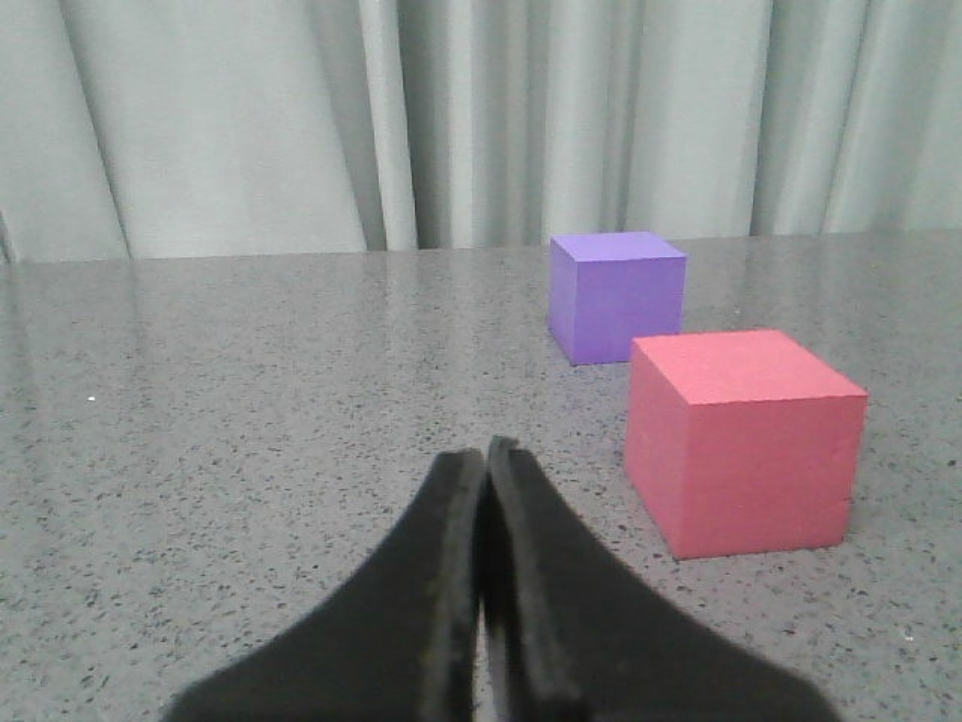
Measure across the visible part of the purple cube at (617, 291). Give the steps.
Physical size ≈ 7.7 cm
Edges: (617, 233), (617, 361)
Size in pixels = 361 − 233 = 128 px
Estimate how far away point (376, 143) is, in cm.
62.5
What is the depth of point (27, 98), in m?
0.57
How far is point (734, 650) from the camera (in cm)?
6.5
